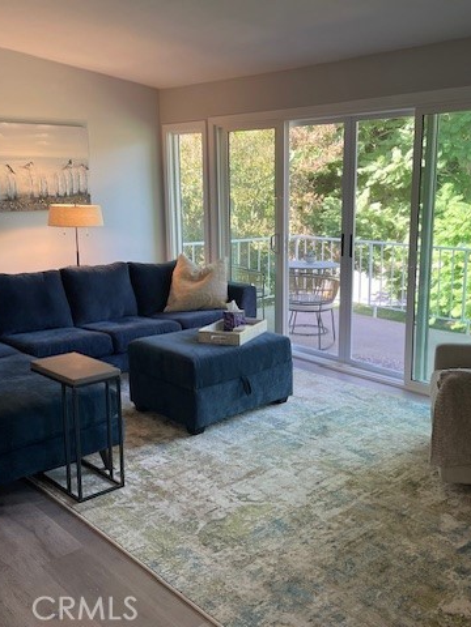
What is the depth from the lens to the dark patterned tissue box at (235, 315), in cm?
402.7
